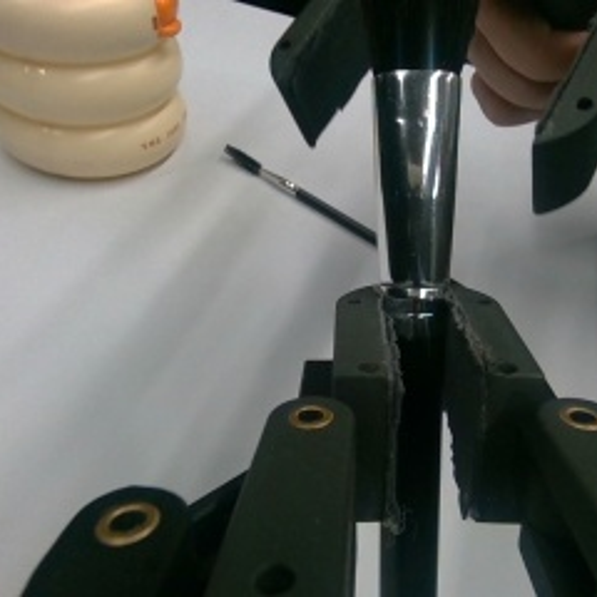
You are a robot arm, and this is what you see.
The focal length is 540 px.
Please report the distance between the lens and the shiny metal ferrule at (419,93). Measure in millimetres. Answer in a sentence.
The depth at the shiny metal ferrule at (419,93) is 86mm.
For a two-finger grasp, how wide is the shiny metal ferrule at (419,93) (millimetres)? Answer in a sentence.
The true width of the shiny metal ferrule at (419,93) is 12mm.
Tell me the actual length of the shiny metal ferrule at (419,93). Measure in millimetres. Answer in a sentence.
Measured end to end, the shiny metal ferrule at (419,93) is approximately 35mm.
